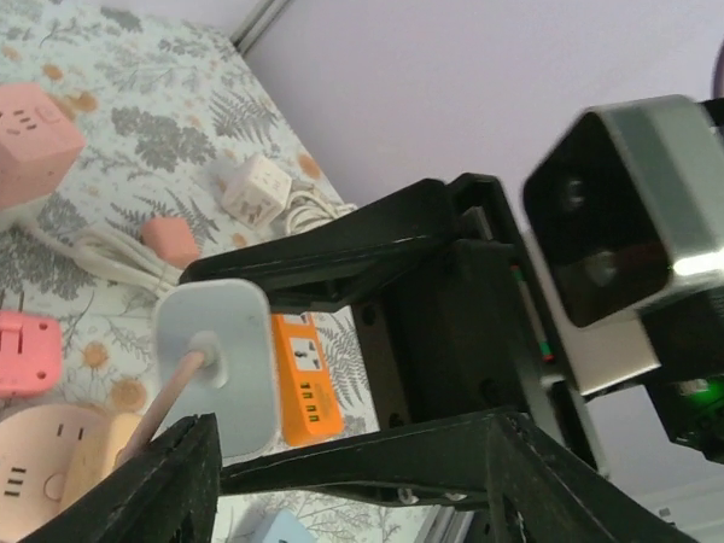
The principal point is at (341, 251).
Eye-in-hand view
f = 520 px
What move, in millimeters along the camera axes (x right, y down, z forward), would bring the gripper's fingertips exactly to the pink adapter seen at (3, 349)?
(-221, 29, 240)
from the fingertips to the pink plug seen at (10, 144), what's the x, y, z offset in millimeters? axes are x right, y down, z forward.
(-215, -104, 238)
